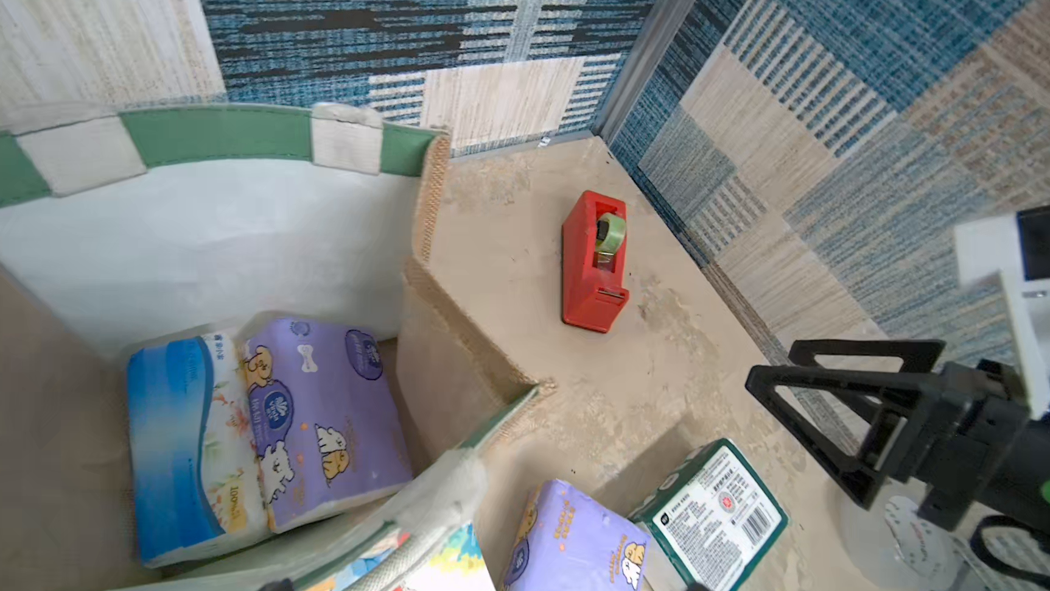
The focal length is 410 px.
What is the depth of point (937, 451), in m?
0.196
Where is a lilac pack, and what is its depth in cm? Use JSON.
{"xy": [322, 412], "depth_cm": 28.5}
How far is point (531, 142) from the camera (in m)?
0.581
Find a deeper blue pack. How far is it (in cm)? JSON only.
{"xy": [178, 451], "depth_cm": 26.4}
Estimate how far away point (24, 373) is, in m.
0.199
